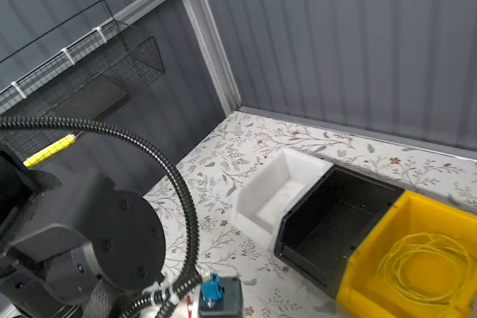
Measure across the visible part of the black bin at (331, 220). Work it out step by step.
True size ~ 18.3 cm
Opposite edges: (300, 271), (363, 175)
Size in pixels = sqrt((363 - 300)**2 + (271 - 175)**2) = 115 px
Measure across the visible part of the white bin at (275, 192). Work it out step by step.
True size ~ 18.8 cm
Opposite edges: (246, 235), (303, 153)
Size in pixels = sqrt((303 - 246)**2 + (235 - 153)**2) = 100 px
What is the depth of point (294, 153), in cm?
60.3
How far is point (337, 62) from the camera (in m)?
0.646
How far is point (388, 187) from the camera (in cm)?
46.2
